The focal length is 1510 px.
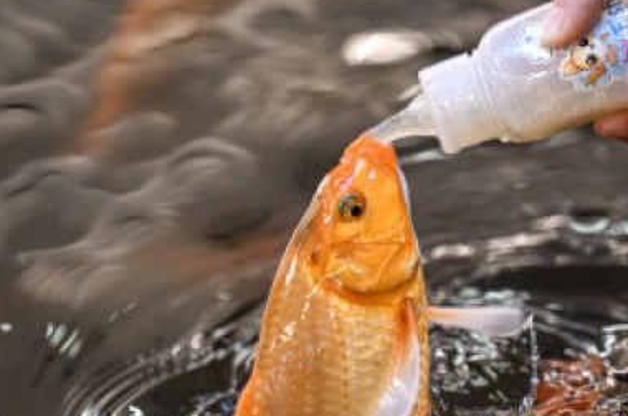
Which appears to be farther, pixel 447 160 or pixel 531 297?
pixel 447 160

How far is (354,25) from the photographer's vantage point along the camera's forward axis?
3273 mm

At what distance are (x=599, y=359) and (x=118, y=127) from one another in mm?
1116

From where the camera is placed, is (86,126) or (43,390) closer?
(43,390)

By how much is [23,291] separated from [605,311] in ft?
2.95

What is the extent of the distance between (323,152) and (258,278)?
0.44 meters

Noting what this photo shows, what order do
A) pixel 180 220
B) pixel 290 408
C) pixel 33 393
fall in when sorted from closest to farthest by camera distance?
pixel 290 408 < pixel 33 393 < pixel 180 220

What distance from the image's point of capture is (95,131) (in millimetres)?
2865

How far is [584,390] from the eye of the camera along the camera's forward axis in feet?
6.90

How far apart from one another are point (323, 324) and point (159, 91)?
1.33 m

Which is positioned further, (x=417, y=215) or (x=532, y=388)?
(x=417, y=215)

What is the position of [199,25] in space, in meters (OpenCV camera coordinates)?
(-0.24, -0.39, 3.24)

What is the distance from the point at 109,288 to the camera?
2.40 meters

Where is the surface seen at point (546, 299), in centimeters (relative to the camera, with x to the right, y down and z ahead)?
(36, 14, 236)

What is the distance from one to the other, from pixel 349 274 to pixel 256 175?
3.28 ft

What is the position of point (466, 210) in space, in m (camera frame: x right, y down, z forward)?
(0.27, 0.00, 2.63)

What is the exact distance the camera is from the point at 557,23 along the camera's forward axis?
181 cm

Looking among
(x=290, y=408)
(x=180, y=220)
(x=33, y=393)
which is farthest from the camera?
(x=180, y=220)

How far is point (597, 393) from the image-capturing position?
6.88 feet

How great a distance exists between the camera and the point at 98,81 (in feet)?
9.90

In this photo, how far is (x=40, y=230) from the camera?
255cm

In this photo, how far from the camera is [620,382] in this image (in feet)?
6.98

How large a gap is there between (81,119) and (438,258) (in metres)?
0.80
